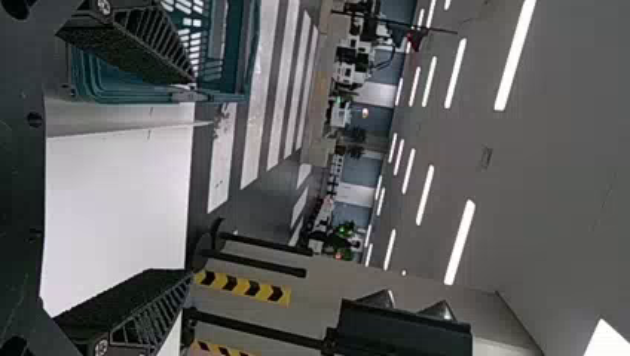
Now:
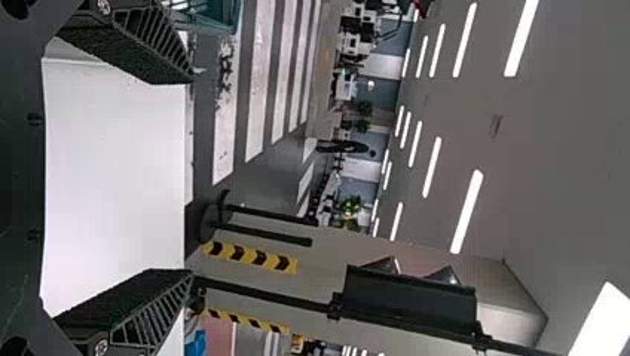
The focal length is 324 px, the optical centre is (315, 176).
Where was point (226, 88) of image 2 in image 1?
[224, 117]
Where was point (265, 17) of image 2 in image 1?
[264, 49]
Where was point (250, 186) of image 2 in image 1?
[244, 212]
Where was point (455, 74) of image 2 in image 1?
[446, 105]
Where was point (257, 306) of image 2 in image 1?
[248, 340]
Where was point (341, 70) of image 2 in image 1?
[336, 98]
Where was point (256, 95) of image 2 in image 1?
[253, 124]
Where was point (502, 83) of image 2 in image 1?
[492, 116]
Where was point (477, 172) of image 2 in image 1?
[470, 202]
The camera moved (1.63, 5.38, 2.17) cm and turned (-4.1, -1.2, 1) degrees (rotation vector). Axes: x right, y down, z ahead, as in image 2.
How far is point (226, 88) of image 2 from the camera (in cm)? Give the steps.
Match in image 1: (224, 117)
Lens distortion: small
Without the rotation = (224, 117) rotated by (4.1, 1.2, -1) degrees = (229, 95)
Parallax in y = 95 - 88 = 7 px, too small to triangulate
Depth ≈ 257.7 cm
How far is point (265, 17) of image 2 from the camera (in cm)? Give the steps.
Match in image 1: (264, 49)
Lens distortion: small
Without the rotation = (264, 49) rotated by (4.1, 1.2, -1) degrees = (267, 23)
Parallax in y = 23 - 17 = 6 px, too small to triangulate
Depth ≈ 312.5 cm
